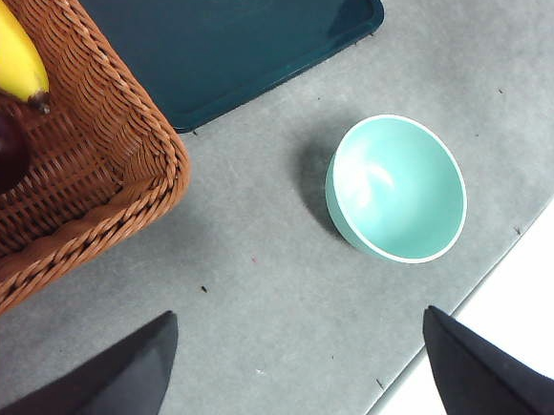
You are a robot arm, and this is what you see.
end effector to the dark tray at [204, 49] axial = 28 cm
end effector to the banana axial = 16 cm
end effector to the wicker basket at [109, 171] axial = 19 cm
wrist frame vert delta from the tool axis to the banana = 6 cm up
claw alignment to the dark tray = 8 cm left, 8 cm up
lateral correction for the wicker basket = left
